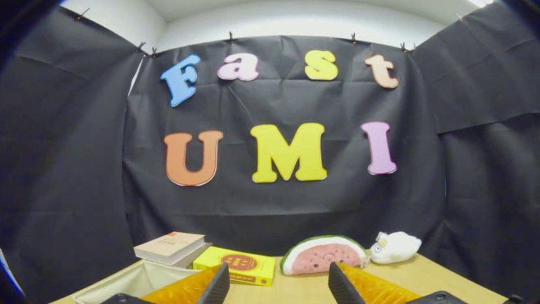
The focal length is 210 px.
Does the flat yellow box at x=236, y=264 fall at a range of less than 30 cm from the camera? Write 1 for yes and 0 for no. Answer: 0
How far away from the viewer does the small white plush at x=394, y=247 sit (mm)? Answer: about 553 mm
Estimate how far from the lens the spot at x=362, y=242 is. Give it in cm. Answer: about 87.8 cm
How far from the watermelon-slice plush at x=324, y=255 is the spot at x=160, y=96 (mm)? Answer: about 1310 mm
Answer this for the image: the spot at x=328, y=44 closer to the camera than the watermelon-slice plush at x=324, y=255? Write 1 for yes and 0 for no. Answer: 0
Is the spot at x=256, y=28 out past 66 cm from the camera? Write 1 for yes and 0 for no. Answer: 1
